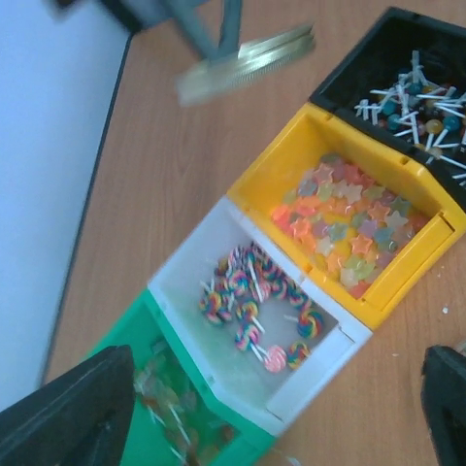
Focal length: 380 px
On the image's horizontal axis, does the candies near (362, 246) fall left or right of the yellow bin near (266, 170)?

right

moving the white bin near (312, 373) right: does that increase its distance from the gripper? True or false?

True.

Assuming the yellow bin near (266, 170) stays put, should the candies near (362, 246) be carried down or up in the picture to reach it?

up

